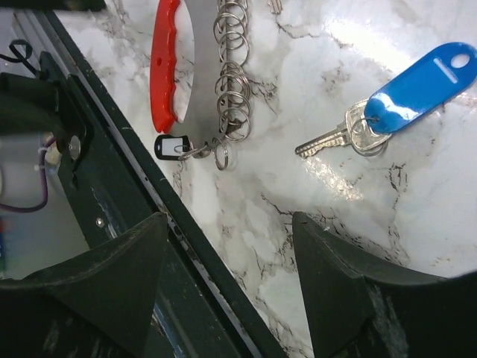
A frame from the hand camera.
Tell me how much farther the gripper must advance to line up with the black tag. Answer in cm. Just the number.
Answer:
10.0
In this wrist-cam shot, is the black tag on the left or the right side of the fingers?
Answer:
left
Please find the distance between the silver key at (365, 139) and the gripper's fingertips. Answer in cm. Just the number.
Answer:
8.0
Report fingertip-to-blue-headed key at (446, 71) range. Answer in cm. Just the number.
Answer:
11.8
